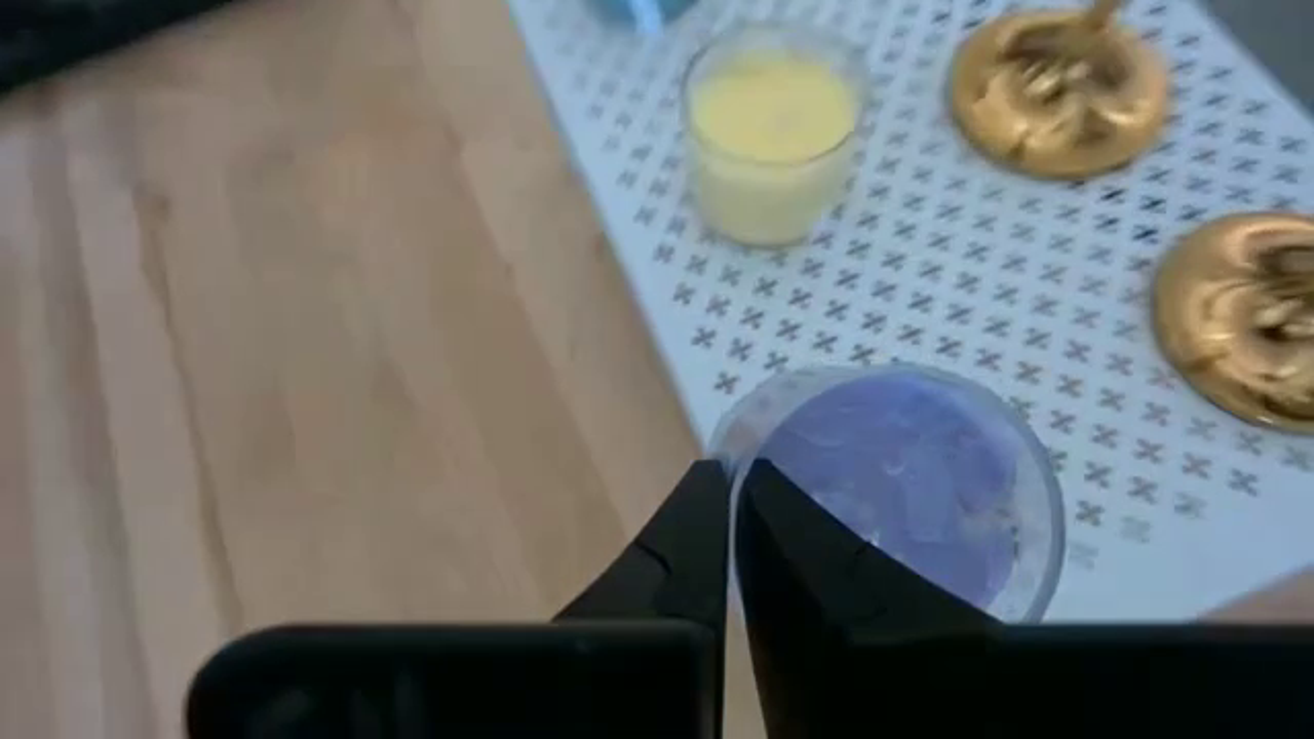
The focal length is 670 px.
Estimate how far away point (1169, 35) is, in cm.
22.3
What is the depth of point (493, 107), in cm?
41.6
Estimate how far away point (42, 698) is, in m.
0.32
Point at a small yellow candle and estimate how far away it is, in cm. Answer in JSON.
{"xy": [773, 99], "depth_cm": 18.0}
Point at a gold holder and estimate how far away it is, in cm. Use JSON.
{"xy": [1060, 81], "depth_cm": 20.5}
